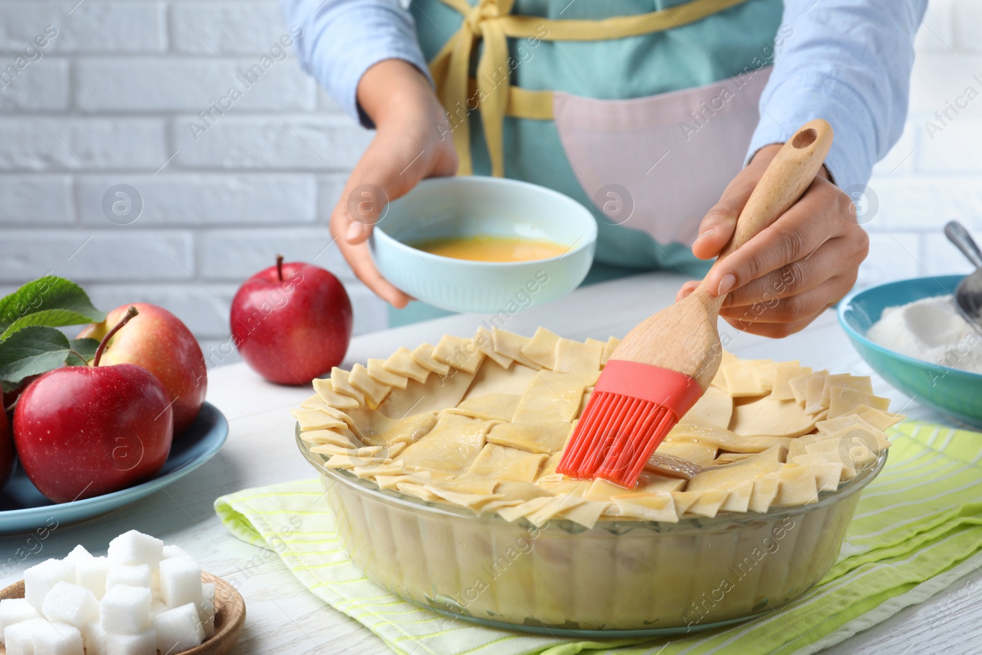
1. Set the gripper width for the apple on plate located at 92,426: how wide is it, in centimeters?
roughly 7.5 centimeters
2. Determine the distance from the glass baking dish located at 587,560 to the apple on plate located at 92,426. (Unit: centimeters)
Best guess: 24.4 centimeters.
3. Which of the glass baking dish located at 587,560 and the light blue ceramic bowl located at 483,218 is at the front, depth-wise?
The glass baking dish.
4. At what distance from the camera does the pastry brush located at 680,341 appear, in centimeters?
Somewhere near 58.6 centimeters.
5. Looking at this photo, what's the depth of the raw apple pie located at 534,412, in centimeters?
Depth: 66.3 centimeters.
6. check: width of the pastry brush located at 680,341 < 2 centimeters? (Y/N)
N.
